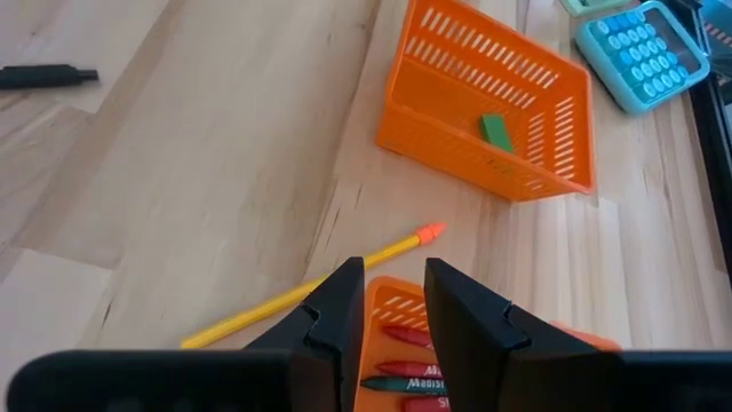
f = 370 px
Lining the jaws up with the yellow pencil located at column 280, row 302 requires a translation of six centimetres left and six centimetres down.
Lining the jaws up with the green eraser block located at column 494, row 131 requires a translation of nine centimetres right and one centimetre up.
The axial distance from the jaws to the yellow pencil located at column 280, row 302 is eight centimetres.
